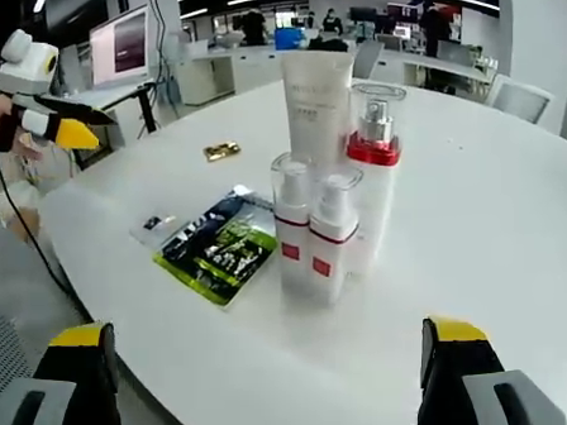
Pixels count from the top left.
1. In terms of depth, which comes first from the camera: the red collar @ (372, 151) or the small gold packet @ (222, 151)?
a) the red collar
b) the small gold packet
a) the red collar
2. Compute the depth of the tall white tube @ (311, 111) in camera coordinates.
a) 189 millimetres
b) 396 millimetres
a) 189 millimetres
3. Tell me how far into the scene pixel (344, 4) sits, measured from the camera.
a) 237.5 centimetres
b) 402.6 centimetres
b) 402.6 centimetres
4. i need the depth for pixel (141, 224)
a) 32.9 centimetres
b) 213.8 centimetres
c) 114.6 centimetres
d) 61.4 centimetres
a) 32.9 centimetres
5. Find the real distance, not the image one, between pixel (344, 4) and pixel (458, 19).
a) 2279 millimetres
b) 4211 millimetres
a) 2279 millimetres
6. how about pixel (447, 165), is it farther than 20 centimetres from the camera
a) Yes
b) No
a) Yes
